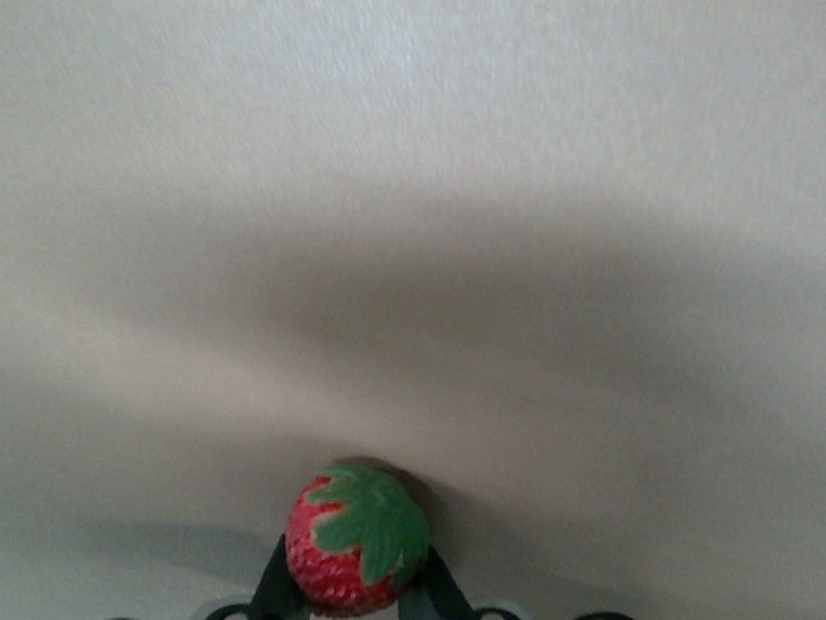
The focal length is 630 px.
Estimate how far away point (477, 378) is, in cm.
14.0
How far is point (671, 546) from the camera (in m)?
0.147
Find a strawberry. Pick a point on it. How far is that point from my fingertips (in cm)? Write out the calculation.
Where the fingertips would meet: at (358, 571), depth ≈ 16.4 cm
Strawberry: at (357, 536), depth ≈ 12.5 cm
Forward = object depth - fingertip depth = 12.5 - 16.4 = -3.9 cm
Right of the fingertips ≈ 0.2 cm
Down from the fingertips ≈ -2.2 cm
Straight-line distance = √(forward² + right² + down²) = √((-3.9)² + 0.2² + (-2.2)²) = 4.5 cm
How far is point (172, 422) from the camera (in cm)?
14.9
